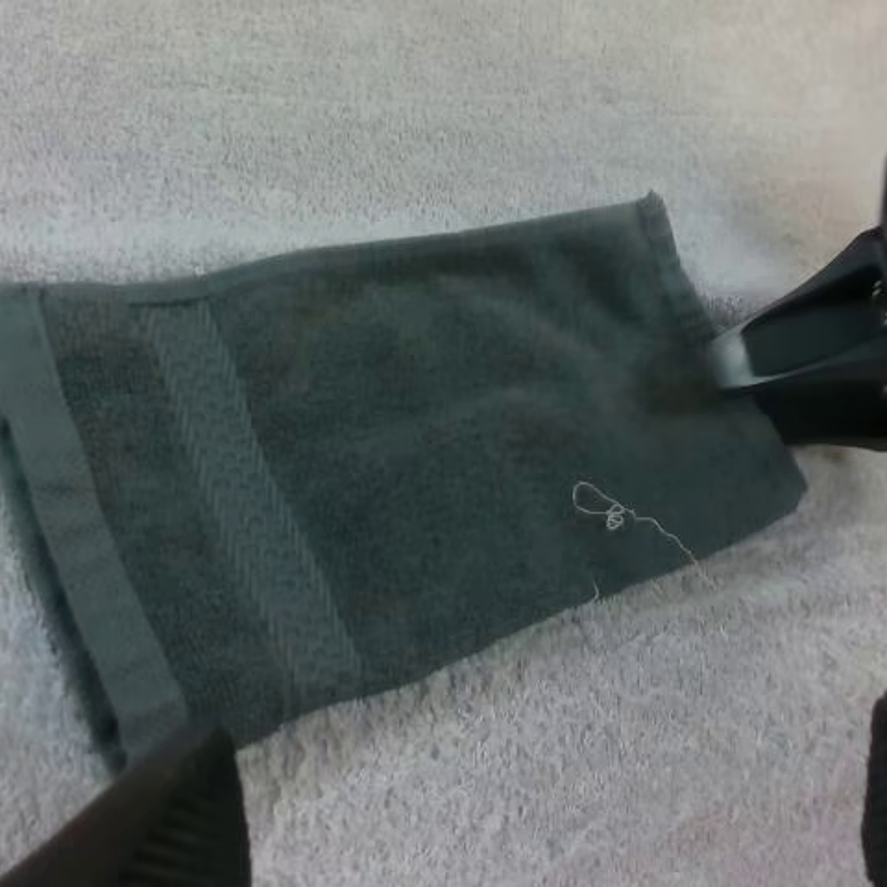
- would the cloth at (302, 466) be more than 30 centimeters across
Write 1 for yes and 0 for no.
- 0
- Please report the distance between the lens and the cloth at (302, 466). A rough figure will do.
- 0.37 meters
